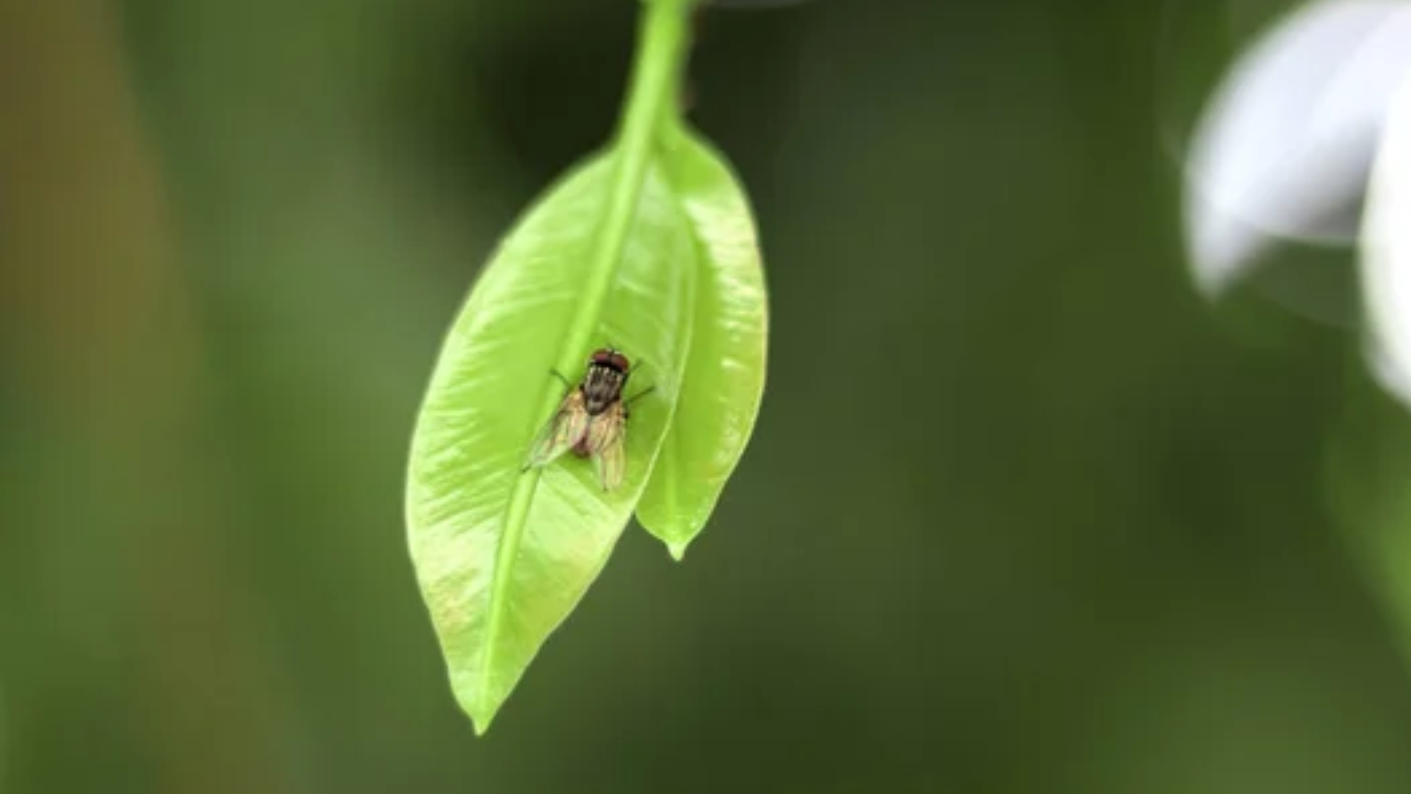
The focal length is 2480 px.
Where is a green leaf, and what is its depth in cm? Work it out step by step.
Location: (500, 411)
Edges: (462, 706), (612, 154)
Size in pixels = √((612 − 462)² + (706 − 154)²) = 572 px
True size ≈ 3.2 cm
Distance = focal length × true size ÷ size in pixels = 2480 × 3.2 ÷ 572 = 13.9 cm
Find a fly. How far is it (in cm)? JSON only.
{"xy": [591, 419], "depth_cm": 13.8}
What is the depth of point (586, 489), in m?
0.134
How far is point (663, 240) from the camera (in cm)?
14.9
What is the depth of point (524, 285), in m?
0.147
